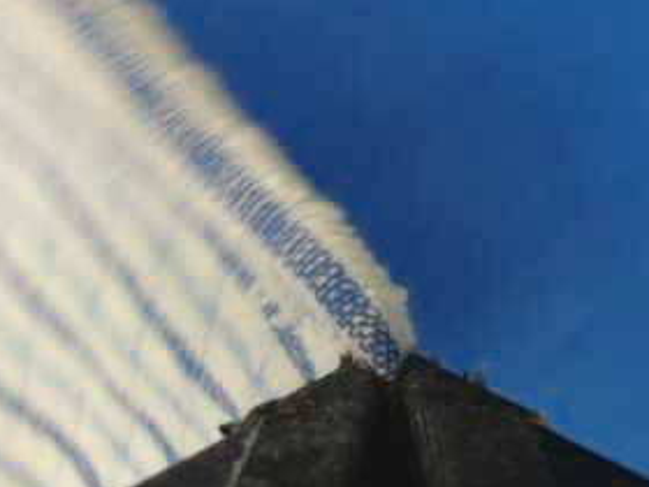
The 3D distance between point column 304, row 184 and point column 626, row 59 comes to 7.7cm.
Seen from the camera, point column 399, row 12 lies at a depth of 33.4cm.
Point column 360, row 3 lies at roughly 33.4cm from the camera.
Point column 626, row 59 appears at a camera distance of 33.2cm.
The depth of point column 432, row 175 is 32.3cm.
